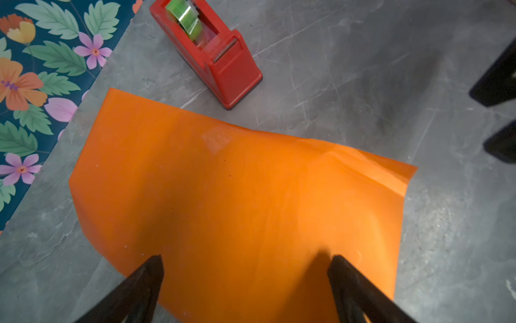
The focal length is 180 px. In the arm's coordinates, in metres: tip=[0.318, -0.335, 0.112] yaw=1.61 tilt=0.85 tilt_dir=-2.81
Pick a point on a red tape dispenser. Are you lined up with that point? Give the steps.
Red tape dispenser: at (212, 47)
Spot straight below the gripper: (276, 251)
Gap right in the picture ≈ -0.048 m
Gap up in the picture ≈ 0.197 m
Picture right, in the arm's axes = (cos(yaw), sin(yaw)) = (cos(1.61), sin(1.61)) = (-0.039, 0.999)
Picture up, in the arm's axes = (-sin(yaw), cos(yaw)) = (-0.999, -0.039)
Move = gap right × picture right + gap up × picture up = -0.048 × (-0.039, 0.999) + 0.197 × (-0.999, -0.039) = (-0.195, -0.056) m
Goal = tip + move = (0.318, -0.335) + (-0.195, -0.056) = (0.123, -0.391) m
Length of the move = √((-0.195)² + (-0.056)²) = 0.203 m
Lined up (within 0.02 m)? 0.203 ≥ 0.02, so no
